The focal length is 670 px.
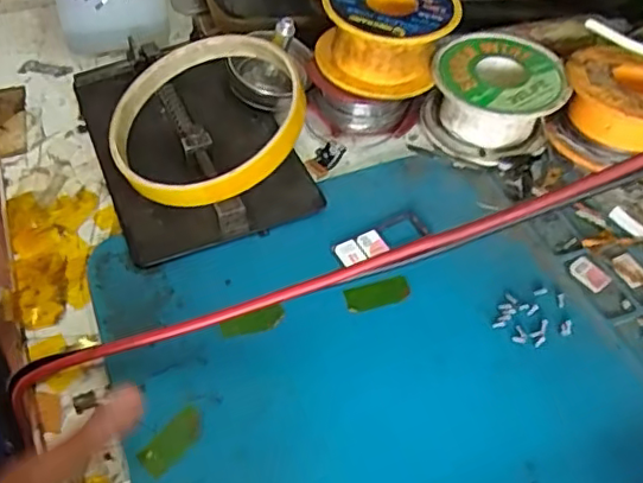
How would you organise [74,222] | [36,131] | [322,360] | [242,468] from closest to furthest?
[242,468], [322,360], [74,222], [36,131]

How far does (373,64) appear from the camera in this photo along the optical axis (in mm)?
272

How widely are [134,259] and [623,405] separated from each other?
17.0 centimetres

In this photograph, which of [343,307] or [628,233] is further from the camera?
[628,233]

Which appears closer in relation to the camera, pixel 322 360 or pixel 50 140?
pixel 322 360

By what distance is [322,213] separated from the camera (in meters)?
0.268

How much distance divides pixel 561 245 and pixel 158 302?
0.152 metres

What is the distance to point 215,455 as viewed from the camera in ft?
0.680

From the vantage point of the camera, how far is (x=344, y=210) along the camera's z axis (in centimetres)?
27.3

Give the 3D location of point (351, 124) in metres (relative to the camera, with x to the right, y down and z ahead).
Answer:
(0.012, -0.052, 0.295)

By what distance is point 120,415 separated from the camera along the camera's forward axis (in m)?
0.189

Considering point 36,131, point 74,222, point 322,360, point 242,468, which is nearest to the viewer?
point 242,468

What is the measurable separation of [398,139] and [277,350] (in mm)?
115

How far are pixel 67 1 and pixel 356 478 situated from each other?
240mm

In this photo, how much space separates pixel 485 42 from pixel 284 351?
16.3cm

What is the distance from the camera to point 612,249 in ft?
0.883

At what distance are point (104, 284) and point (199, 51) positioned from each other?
0.381 feet

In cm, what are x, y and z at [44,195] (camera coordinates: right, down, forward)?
(-11.5, -1.9, 26.3)

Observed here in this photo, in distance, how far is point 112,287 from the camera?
238 millimetres

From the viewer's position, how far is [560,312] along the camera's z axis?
25.1cm

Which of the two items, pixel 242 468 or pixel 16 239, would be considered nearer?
pixel 242 468

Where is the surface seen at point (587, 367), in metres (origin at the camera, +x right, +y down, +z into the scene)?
(0.085, 0.040, 0.240)

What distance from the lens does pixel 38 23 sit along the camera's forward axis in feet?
1.104
